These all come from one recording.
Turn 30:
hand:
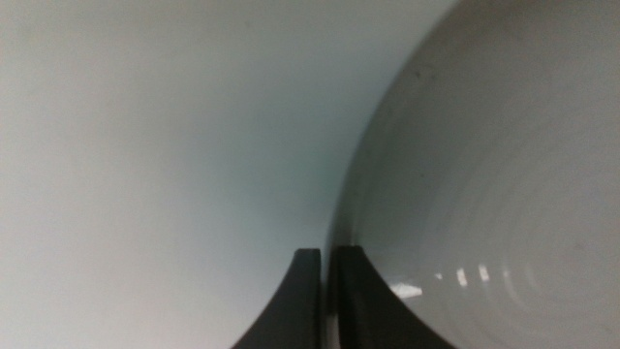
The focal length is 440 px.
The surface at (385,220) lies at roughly 0.13 meters from the camera.
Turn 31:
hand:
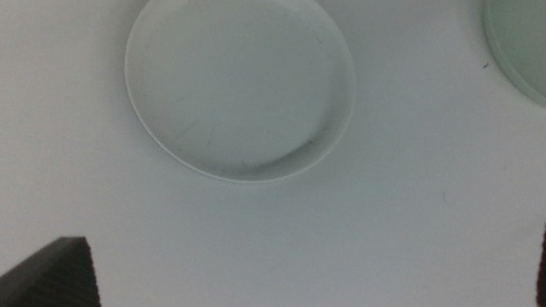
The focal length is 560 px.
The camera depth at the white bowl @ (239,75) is 0.47 meters.
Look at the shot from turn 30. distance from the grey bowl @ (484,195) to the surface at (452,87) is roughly 0.03 meters
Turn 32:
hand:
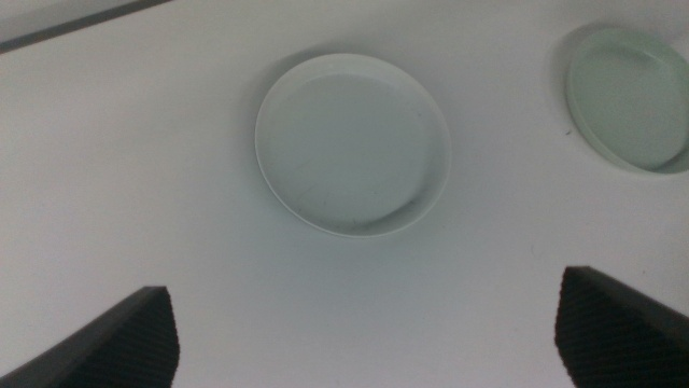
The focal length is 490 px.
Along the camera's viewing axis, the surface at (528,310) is 0.46 meters out.
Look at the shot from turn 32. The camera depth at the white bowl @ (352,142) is 0.48 meters.
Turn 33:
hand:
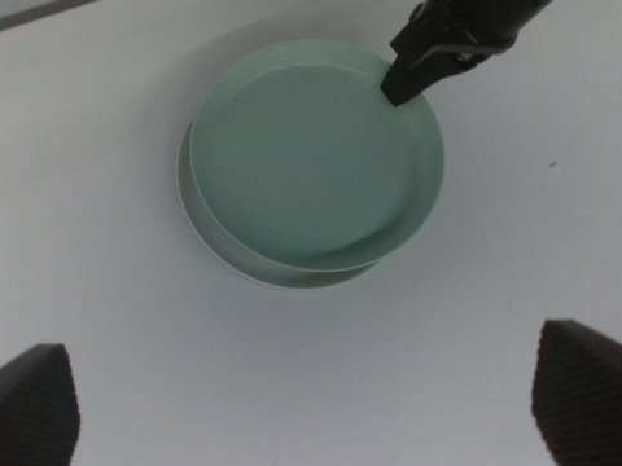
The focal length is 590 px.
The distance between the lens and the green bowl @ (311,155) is 0.49 meters.
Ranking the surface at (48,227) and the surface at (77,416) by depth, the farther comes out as the surface at (48,227).
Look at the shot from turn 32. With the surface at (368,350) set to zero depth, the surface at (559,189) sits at 0.09 meters.
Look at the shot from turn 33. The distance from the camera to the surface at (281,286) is 0.44 meters.
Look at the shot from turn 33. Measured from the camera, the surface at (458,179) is 0.52 meters away.
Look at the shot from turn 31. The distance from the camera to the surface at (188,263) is 0.42 meters.
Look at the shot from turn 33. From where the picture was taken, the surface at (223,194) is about 0.46 meters away.
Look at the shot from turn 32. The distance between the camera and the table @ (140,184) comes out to 0.42 meters.
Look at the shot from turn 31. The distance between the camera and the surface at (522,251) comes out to 0.49 meters.
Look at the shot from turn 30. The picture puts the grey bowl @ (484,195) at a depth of 0.13 meters.
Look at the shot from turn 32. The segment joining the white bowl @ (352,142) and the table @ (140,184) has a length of 0.20 meters.
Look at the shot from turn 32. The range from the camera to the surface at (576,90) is 0.56 meters.
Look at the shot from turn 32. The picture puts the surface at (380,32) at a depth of 0.53 meters.
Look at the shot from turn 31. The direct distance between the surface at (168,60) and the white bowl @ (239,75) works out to 0.06 meters.
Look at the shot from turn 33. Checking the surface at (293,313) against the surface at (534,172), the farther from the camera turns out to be the surface at (534,172).
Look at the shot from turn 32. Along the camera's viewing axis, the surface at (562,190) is 0.51 meters out.
